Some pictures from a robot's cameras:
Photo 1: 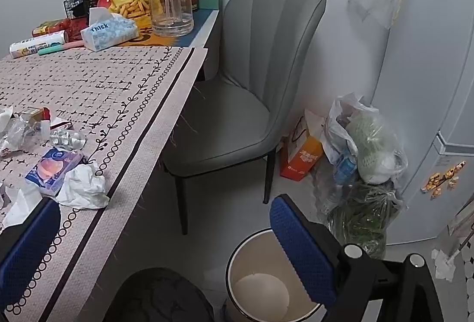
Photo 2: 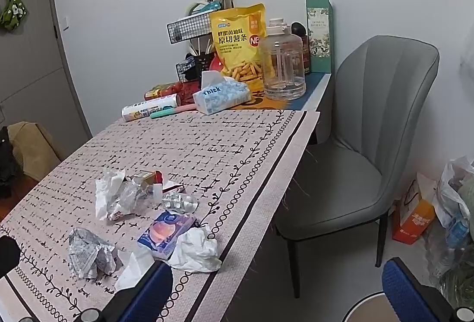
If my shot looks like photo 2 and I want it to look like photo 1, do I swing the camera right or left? right
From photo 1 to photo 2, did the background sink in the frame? yes
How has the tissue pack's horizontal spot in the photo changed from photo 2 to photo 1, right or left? left
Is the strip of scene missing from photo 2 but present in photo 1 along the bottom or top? bottom
